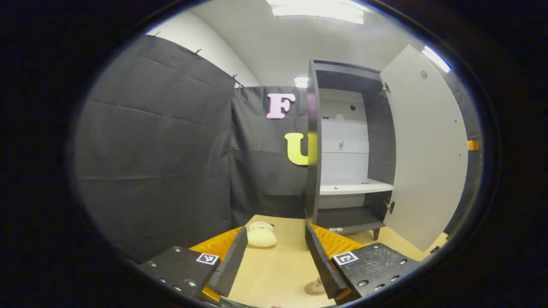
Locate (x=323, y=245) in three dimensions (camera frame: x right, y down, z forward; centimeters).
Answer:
(4.7, 9.9, 10.1)

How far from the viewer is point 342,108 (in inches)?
29.27

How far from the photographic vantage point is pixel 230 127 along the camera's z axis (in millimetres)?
1264

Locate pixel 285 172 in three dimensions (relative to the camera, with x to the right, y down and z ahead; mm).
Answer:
(99, 165, 1208)

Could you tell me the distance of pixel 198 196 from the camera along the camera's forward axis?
981 millimetres

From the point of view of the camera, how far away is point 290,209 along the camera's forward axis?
117.1 centimetres

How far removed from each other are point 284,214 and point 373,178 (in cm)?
86.4

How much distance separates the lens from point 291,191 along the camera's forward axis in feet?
3.894

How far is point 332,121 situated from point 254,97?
3.046 feet

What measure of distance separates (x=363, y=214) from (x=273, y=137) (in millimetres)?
1011

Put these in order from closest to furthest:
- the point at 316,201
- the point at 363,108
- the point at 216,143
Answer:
1. the point at 316,201
2. the point at 363,108
3. the point at 216,143

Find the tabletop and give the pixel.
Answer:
(274,270)

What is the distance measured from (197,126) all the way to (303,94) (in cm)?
112.8

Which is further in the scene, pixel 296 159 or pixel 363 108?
pixel 296 159

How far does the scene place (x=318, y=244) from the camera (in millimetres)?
101

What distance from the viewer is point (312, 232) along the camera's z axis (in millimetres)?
124

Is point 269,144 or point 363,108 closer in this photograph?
point 363,108

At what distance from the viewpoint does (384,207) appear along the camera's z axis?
1.534ft
